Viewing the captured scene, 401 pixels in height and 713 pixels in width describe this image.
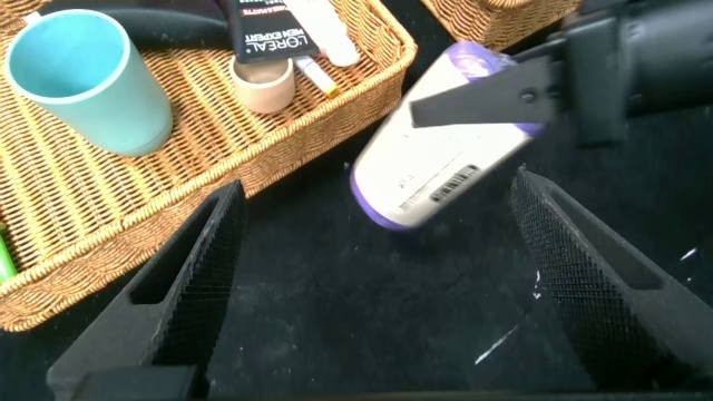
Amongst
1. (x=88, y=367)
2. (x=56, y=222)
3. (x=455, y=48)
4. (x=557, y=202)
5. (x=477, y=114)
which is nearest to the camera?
(x=88, y=367)

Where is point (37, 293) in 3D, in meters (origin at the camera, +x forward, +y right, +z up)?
(0.245, -0.214, -0.065)

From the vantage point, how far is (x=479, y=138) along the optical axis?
0.184 meters

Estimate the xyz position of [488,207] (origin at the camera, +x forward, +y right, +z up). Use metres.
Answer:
(0.330, 0.128, -0.008)

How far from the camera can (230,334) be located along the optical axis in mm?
278

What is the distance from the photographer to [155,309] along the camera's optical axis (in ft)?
0.241

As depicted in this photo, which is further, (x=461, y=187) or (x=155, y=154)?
(x=155, y=154)

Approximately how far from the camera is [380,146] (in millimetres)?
227

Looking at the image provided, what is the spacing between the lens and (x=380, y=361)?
10.89 inches

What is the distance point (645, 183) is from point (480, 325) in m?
0.224

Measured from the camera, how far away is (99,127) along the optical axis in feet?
0.861

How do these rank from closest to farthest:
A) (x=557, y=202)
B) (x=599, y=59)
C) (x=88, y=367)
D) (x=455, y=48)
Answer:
(x=88, y=367), (x=557, y=202), (x=599, y=59), (x=455, y=48)

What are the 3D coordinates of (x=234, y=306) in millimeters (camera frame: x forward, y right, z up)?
(287, -92, -86)

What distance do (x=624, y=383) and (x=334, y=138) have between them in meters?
0.286

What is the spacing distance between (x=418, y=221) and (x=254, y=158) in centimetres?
13.2

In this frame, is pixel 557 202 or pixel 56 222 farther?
pixel 56 222

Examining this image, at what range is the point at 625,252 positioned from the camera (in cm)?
8.2

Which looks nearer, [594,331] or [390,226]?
[594,331]

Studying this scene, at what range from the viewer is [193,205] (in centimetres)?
27.6

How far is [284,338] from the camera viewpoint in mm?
279

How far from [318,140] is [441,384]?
0.725 ft

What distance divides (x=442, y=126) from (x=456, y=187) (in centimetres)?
4.2

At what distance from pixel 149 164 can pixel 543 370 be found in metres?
0.372
